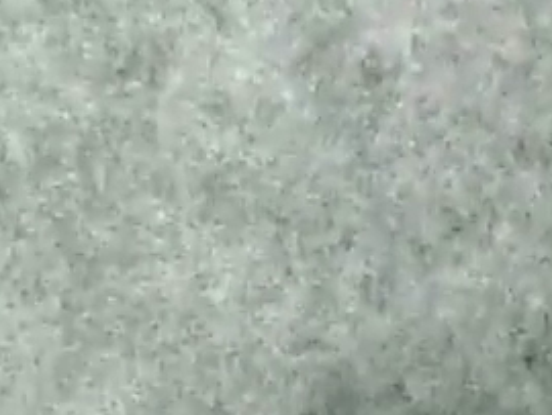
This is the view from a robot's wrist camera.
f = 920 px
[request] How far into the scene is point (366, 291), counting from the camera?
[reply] 138 mm
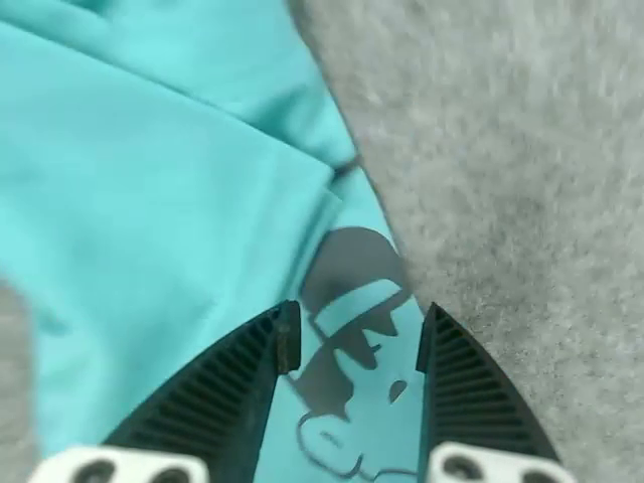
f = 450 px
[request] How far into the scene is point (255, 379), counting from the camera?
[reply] 99 mm
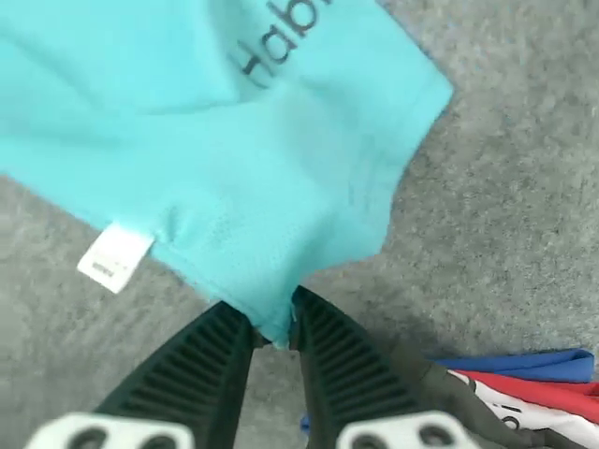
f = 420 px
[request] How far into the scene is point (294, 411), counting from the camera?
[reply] 250 mm
